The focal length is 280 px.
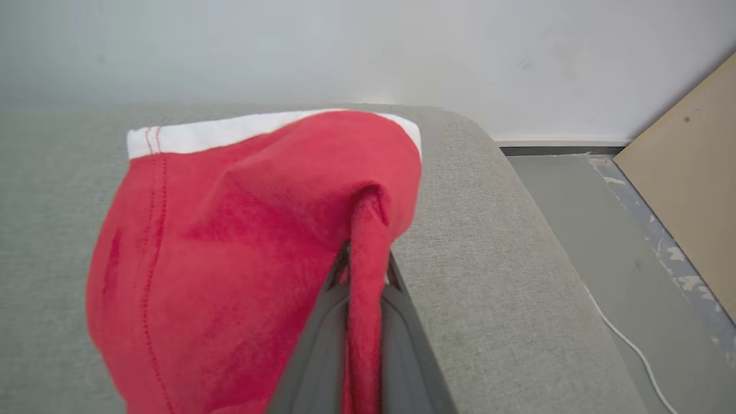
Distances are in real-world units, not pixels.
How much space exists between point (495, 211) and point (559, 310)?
0.096m

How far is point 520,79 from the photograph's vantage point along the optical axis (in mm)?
592

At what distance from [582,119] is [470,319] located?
0.824 metres

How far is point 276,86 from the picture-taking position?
50.3 cm

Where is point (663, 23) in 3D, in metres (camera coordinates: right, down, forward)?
(0.597, -0.371, 0.518)

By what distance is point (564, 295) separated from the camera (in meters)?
0.225

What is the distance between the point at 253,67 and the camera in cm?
46.5

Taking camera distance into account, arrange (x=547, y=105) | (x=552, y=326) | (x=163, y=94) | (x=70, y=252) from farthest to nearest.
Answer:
1. (x=547, y=105)
2. (x=163, y=94)
3. (x=552, y=326)
4. (x=70, y=252)

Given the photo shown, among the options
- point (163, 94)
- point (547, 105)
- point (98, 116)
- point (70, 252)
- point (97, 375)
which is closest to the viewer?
point (97, 375)

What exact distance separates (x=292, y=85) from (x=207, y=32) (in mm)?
148

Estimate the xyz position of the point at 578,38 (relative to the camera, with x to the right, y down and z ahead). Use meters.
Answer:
(0.414, -0.331, 0.526)

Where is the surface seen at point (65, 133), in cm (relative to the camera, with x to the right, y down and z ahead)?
(-25.7, -6.4, 22.9)

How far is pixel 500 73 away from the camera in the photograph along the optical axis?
572 mm

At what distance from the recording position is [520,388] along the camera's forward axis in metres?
0.177

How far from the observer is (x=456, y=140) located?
0.332m

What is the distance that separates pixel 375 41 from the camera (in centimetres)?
46.7

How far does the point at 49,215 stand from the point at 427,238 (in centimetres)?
26.9

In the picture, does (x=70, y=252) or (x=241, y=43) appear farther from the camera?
(x=241, y=43)

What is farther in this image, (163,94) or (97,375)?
(163,94)

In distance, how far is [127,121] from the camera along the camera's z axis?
0.249 m

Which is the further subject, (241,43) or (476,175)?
(241,43)

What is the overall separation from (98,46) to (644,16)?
93.8cm

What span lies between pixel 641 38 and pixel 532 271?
0.668 m
